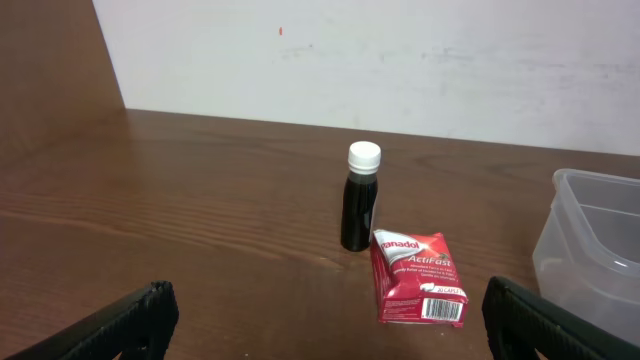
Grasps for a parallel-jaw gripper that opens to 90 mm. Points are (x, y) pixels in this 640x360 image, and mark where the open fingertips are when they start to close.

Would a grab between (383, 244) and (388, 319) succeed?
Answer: No

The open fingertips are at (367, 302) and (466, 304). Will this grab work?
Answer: Yes

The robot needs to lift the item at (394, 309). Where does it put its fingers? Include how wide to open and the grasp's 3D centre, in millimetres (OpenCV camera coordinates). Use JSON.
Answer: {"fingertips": [[364, 287], [463, 290]], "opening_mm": 89, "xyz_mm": [82, 97, 293]}

